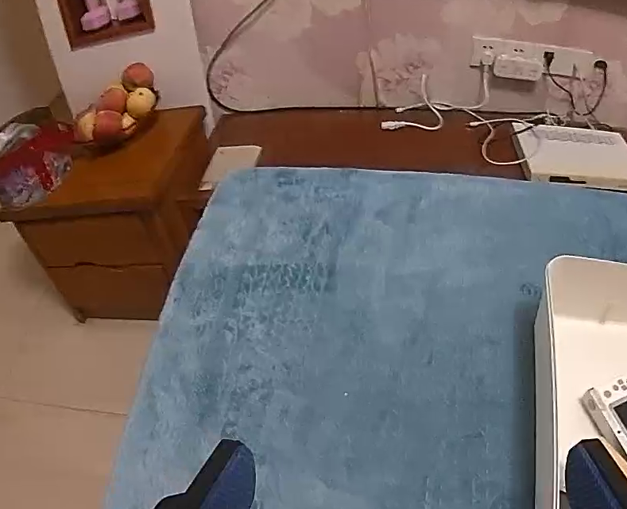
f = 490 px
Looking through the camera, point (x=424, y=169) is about 114.6 centimeters away.
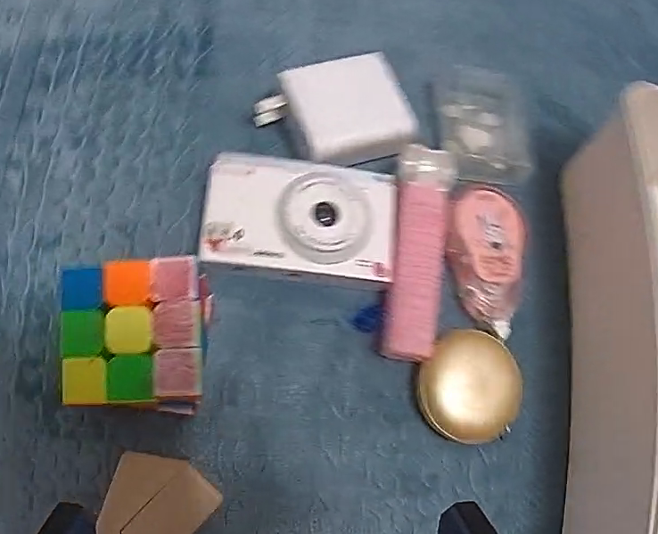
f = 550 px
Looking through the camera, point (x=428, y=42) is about 32.4 centimeters away.
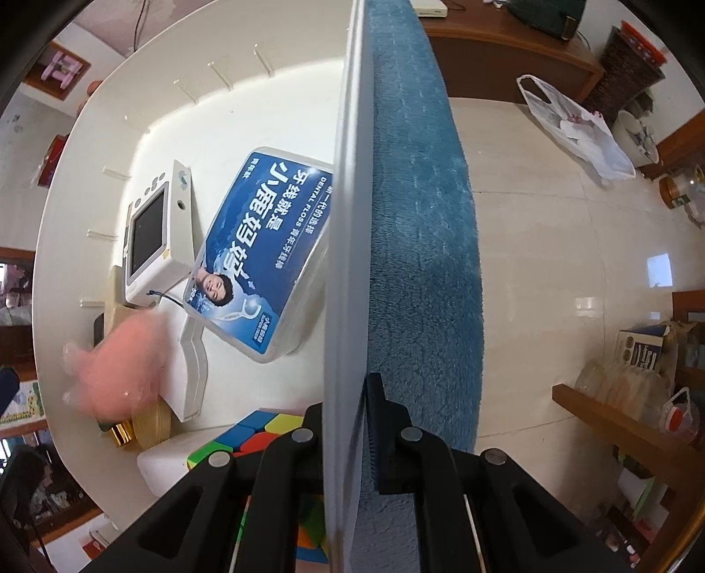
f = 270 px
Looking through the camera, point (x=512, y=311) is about 73.8 centimeters away.
